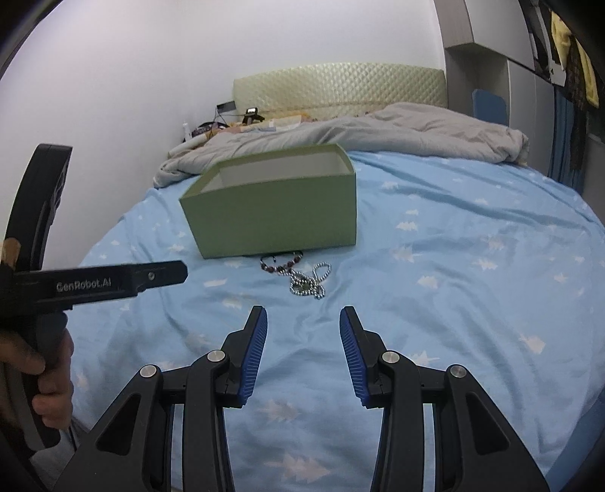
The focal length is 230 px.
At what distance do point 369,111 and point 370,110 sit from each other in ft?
0.04

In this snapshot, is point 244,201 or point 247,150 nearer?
point 244,201

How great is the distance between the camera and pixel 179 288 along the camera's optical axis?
29.2 cm

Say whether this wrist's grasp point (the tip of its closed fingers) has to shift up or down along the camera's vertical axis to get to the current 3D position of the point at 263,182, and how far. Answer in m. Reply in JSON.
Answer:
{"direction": "up", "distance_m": 0.122}

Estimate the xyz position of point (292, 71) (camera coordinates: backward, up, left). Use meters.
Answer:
(-1.378, 1.377, 0.060)

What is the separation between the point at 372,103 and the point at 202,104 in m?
1.42

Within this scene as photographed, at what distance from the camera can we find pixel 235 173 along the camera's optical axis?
429 millimetres

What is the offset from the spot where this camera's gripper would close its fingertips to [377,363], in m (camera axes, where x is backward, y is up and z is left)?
(0.055, -0.003, -0.027)

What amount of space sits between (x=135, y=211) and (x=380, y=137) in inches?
32.80

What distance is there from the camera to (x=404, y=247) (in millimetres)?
291

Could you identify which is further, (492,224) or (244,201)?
(492,224)

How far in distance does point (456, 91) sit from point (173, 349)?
2277mm

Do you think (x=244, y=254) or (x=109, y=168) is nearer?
(x=244, y=254)

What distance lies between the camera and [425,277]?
9.79 inches

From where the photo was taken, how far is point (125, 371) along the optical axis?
0.18 meters

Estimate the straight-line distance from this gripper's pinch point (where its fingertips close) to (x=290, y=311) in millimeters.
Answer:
115

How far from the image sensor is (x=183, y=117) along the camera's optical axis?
1502 millimetres

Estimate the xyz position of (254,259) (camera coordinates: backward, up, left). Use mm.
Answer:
(-331, -11, 65)

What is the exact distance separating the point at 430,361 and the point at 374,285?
11.0cm

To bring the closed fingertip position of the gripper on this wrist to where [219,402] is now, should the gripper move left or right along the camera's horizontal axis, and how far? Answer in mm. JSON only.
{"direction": "left", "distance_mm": 26}

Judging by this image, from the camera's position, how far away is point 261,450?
127 mm

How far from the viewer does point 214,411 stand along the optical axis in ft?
0.16

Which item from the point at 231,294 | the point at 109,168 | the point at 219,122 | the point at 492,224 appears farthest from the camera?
the point at 219,122

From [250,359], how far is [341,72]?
190.6 cm

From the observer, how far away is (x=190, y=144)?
1.42 metres

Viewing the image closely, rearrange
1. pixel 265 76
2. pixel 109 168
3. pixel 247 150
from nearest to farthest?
pixel 247 150
pixel 109 168
pixel 265 76

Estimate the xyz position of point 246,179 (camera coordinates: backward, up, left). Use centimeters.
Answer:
(-43.7, 14.5, 10.6)
